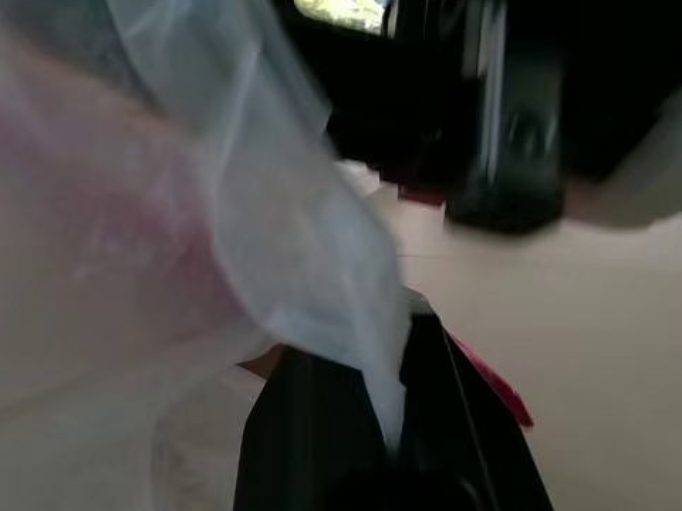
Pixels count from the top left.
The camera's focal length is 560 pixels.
Is the separation between the spot at (519, 212) and the camera under 10 cm?
A: No
B: Yes
B
Find the distance between the spot at (547, 108) and the camera.
A: 6 cm
B: 8 cm
B
Estimate how far from the lens the spot at (273, 379) is.
A: 7 cm
B: 24 cm
C: 4 cm
D: 13 cm
A
What depth does the camera see the spot at (282, 372) at?
A: 7 cm
B: 14 cm
C: 10 cm
A
Next, the distance between the spot at (273, 379) and the spot at (414, 432). A rough figure will do.
2 cm
Guess how far the spot at (655, 176) is from the lens.
A: 20 cm
B: 9 cm
B
